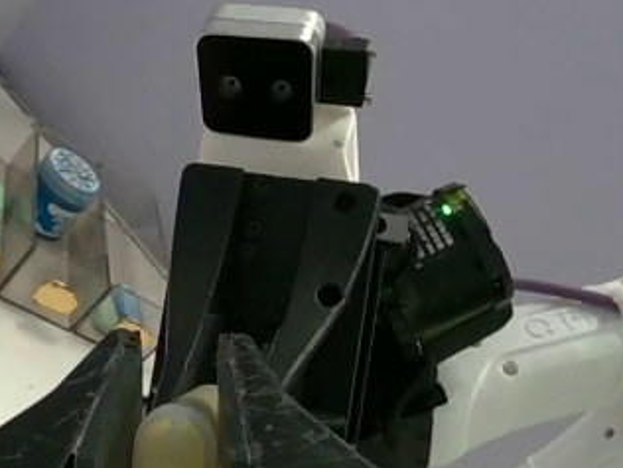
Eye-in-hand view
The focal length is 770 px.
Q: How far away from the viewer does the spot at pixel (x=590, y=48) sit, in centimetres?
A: Roughly 76.5 centimetres from the viewpoint.
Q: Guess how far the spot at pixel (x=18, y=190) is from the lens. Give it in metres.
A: 0.721 metres or so.
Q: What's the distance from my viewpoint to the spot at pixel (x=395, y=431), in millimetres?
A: Approximately 361 millimetres.
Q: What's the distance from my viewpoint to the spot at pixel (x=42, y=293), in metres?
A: It's roughly 0.624 metres from the lens.
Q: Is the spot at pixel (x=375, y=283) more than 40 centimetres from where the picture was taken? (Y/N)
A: N
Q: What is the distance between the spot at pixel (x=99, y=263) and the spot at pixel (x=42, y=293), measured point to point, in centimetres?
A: They're about 8.0 centimetres apart.
